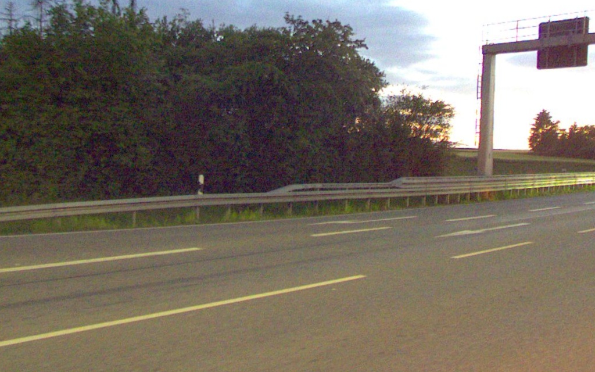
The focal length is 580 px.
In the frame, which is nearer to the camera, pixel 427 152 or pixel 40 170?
pixel 40 170

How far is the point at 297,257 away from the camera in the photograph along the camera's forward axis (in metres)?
9.44

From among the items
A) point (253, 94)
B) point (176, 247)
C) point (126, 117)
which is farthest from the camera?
point (253, 94)

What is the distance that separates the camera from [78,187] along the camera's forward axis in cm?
1798

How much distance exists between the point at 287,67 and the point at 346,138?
4439 millimetres

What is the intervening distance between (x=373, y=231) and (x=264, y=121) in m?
10.5

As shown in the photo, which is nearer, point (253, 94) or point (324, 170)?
point (253, 94)

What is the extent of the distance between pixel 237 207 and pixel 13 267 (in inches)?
506

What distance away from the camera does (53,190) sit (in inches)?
663

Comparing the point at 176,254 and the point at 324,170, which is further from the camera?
the point at 324,170

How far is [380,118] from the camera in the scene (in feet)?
94.7

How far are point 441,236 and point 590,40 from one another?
780 inches

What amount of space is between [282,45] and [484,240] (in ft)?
43.2

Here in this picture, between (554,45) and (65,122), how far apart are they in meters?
23.3

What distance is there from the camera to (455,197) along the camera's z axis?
95.0 ft

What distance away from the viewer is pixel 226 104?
22.4 meters

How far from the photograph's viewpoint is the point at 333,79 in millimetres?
24540

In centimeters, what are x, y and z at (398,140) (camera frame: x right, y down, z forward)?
(497, -219, 2931)

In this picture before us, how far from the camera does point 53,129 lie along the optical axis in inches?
672

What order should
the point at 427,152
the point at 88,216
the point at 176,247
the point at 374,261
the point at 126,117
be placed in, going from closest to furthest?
the point at 374,261 → the point at 176,247 → the point at 88,216 → the point at 126,117 → the point at 427,152

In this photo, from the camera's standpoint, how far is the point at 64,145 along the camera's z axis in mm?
17409

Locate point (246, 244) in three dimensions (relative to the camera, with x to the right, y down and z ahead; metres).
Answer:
(-0.97, 1.06, 10.87)

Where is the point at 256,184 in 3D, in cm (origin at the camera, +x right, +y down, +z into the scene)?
(-162, -5, 2255)
